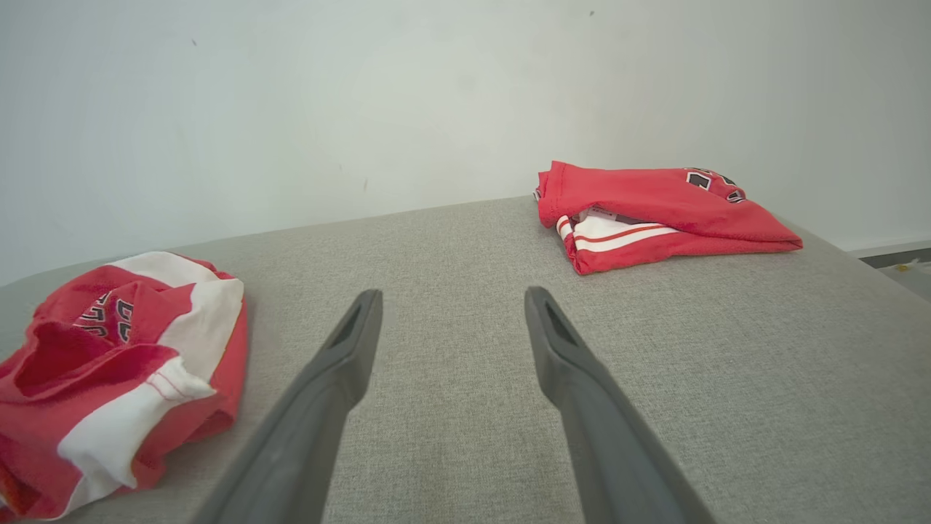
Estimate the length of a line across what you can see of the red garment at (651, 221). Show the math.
Physical size: about 21.0 cm
Edges: (540, 216), (787, 229)
Apparent size = sqrt((787 - 540)^2 + (229 - 216)^2) = 247 px
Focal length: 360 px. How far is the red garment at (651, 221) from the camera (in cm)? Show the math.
Depth = focal length * physical size / apparent size = 360 * 21.0 / 247 = 30.6 cm
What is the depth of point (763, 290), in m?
0.253
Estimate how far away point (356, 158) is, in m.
0.581
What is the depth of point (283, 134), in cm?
55.6
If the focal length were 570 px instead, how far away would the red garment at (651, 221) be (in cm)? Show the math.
Depth = focal length * physical size / apparent size = 570 * 21.0 / 247 = 48.5 cm
